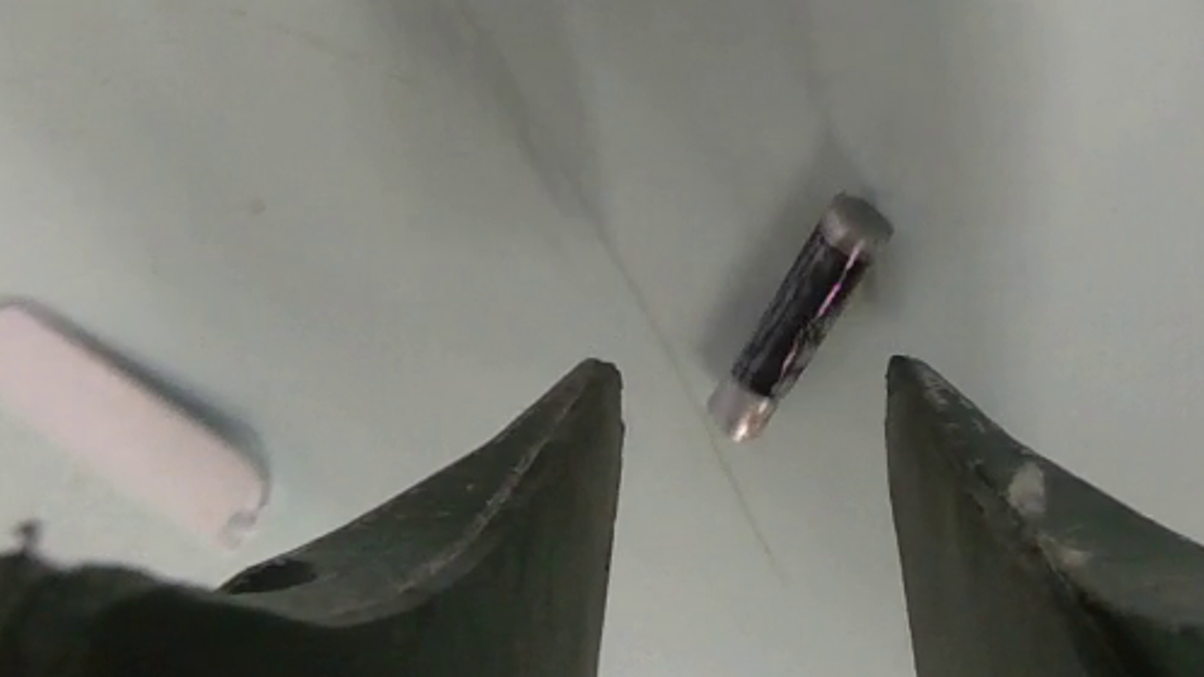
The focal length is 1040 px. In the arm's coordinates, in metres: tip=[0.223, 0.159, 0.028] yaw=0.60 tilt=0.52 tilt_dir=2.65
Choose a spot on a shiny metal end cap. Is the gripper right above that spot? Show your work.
Shiny metal end cap: pixel (738, 409)
Spot straight below the gripper: (769, 355)
Error right in the image ~ -0.005 m
Error up in the image ~ -0.011 m
Image right, in the arm's axes = (cos(yaw), sin(yaw)) = (cos(0.60), sin(0.60)) = (0.825, 0.565)
Image up, in the arm's axes = (-sin(yaw), cos(yaw)) = (-0.565, 0.825)
Move = error right * image right + error up * image up = -0.005 * (0.825, 0.565) + (-0.011) * (-0.565, 0.825) = (0.002, -0.012) m
New position = tip + move = (0.223, 0.159) + (0.002, -0.012) = (0.225, 0.147) m
Distance to move = sqrt(0.002**2 + (-0.012)**2) = 0.012 m
Lined up (within 0.02 m)? 0.012 < 0.02, so yes
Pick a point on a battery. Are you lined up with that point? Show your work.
Battery: pixel (852, 228)
Spot straight below the gripper: (769, 355)
Error right in the image ~ 0.011 m
Error up in the image ~ 0.022 m
Image right, in the arm's axes = (cos(yaw), sin(yaw)) = (cos(0.60), sin(0.60)) = (0.825, 0.565)
Image up, in the arm's axes = (-sin(yaw), cos(yaw)) = (-0.565, 0.825)
Move = error right * image right + error up * image up = 0.011 * (0.825, 0.565) + 0.022 * (-0.565, 0.825) = (-0.003, 0.024) m
New position = tip + move = (0.223, 0.159) + (-0.003, 0.024) = (0.220, 0.183) m
Distance to move = sqrt((-0.003)**2 + 0.024**2) = 0.024 m
Lined up (within 0.02 m)? 0.024 >= 0.02, so no
